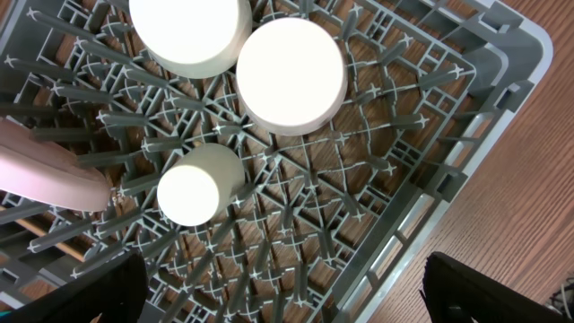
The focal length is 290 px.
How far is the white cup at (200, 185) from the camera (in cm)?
26.7
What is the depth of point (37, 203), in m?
0.35
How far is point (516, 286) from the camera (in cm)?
36.7
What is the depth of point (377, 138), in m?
0.35
